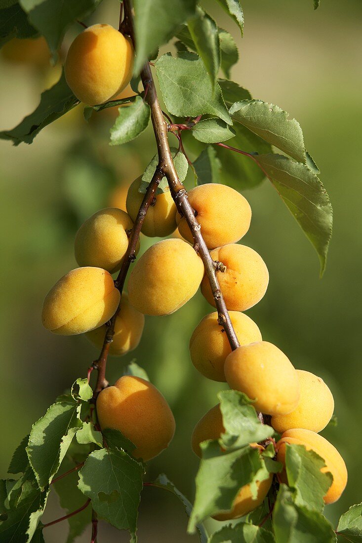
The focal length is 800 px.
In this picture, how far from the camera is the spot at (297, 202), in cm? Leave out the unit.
44.6
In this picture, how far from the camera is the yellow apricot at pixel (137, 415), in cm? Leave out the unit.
42.0
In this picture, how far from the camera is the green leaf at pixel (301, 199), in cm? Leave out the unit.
44.2
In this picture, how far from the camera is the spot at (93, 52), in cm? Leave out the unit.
38.6
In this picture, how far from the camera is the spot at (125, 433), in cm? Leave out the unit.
42.2
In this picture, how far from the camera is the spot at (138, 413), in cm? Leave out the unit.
42.1
